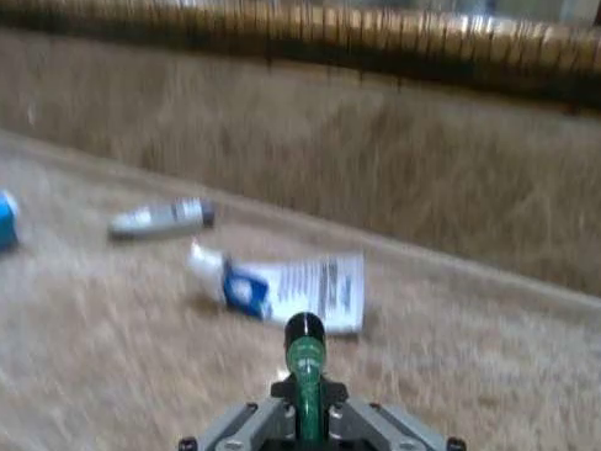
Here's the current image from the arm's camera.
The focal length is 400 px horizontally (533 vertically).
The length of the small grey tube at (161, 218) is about 11.2 centimeters.
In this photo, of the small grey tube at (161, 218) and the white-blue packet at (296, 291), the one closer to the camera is the white-blue packet.
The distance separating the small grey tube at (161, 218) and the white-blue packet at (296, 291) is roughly 17.5 centimeters.
